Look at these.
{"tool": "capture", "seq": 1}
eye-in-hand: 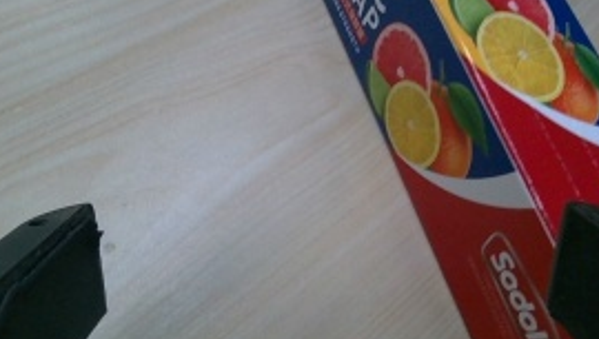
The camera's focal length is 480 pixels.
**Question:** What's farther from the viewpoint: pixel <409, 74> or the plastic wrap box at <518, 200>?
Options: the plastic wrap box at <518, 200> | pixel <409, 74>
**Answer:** pixel <409, 74>

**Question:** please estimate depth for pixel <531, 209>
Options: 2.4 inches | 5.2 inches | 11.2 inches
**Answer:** 5.2 inches

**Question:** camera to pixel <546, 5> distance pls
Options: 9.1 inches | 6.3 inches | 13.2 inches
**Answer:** 6.3 inches

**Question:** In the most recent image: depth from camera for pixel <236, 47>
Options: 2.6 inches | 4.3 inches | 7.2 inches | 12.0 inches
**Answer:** 7.2 inches

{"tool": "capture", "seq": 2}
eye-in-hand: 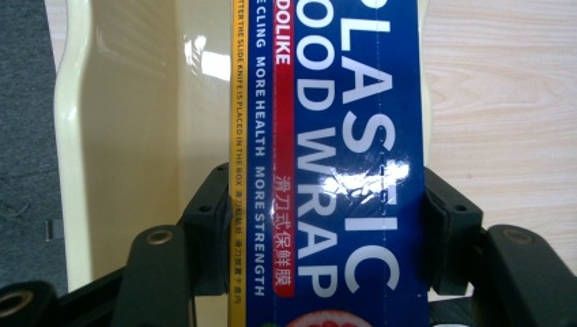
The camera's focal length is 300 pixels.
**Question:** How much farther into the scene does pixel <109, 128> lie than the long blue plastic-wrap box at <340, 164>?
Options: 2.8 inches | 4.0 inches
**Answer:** 2.8 inches

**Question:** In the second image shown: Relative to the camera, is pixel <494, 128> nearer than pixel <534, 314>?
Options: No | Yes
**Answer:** No

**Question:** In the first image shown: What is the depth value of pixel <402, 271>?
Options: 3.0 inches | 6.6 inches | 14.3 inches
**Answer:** 6.6 inches

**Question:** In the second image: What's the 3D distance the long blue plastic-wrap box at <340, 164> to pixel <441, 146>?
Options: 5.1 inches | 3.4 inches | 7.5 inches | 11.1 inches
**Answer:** 11.1 inches

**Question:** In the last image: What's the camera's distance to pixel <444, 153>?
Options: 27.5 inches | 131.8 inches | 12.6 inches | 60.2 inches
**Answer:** 12.6 inches

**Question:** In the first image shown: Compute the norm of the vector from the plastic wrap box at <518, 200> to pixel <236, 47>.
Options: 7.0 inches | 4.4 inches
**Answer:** 4.4 inches

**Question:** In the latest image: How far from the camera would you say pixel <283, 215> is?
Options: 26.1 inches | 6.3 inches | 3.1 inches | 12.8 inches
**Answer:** 3.1 inches

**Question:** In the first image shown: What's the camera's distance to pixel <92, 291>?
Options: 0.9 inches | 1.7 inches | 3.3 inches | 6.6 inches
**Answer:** 3.3 inches

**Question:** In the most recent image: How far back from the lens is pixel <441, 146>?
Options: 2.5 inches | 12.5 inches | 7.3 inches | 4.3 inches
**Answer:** 12.5 inches

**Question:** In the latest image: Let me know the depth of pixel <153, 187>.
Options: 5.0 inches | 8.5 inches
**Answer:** 8.5 inches

